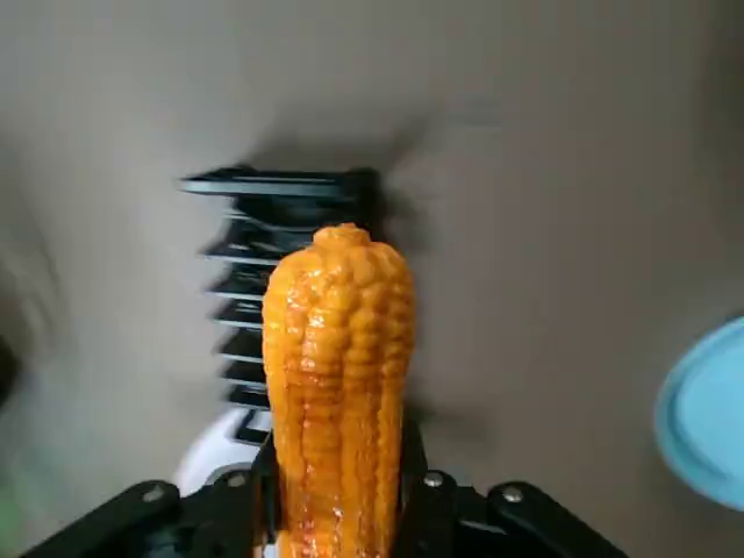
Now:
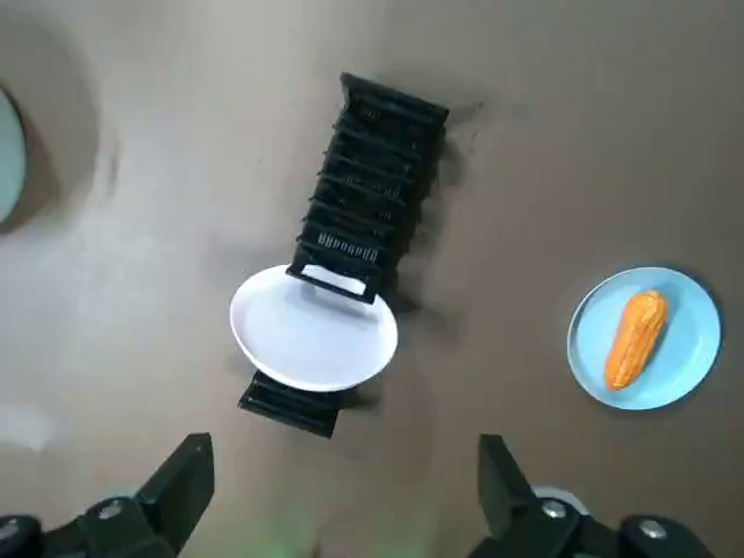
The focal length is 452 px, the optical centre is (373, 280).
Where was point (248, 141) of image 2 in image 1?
[154, 266]
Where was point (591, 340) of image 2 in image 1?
[705, 419]
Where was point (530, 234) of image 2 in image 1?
[559, 291]
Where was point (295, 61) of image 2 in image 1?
[159, 152]
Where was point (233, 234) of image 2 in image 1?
[186, 370]
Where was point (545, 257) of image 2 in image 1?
[594, 318]
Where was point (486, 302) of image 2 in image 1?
[519, 393]
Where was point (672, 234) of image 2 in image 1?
out of view
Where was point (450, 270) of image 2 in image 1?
[454, 362]
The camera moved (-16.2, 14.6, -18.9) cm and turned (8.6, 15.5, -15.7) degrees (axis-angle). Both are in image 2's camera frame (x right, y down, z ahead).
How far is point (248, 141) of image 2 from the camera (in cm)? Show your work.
Match in image 1: (154, 266)
Lens distortion: small
With the camera's turn undone = (154, 266) rotated by (-8.6, -15.5, 15.7) degrees = (-16, 248)
Disparity in x = -16 - 248 = -264 px
Pixels from centre = -16 - 373 = -389 px
Depth = (focal length * move right - pixels from centre * move ahead) / disparity = (452 * (-16.2) - (-389) * (-18.9)) / (-264) = (-7322.4 - 7352.1) / (-264) = -14674.5 / (-264) = 55.6 cm
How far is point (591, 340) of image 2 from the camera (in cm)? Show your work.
Match in image 1: (705, 419)
Lens distortion: small
With the camera's turn undone = (705, 419) rotated by (-8.6, -15.5, 15.7) degrees = (508, 537)
Disparity in y = 537 - 340 = 197 px
Pixels from centre = 537 - 280 = 257 px
Depth = (focal length * move down - pixels from centre * move ahead) / disparity = (452 * 14.6 - 257 * (-18.9)) / 197 = (6599.2 - (-4857.3)) / 197 = 11456.5 / 197 = 58.2 cm
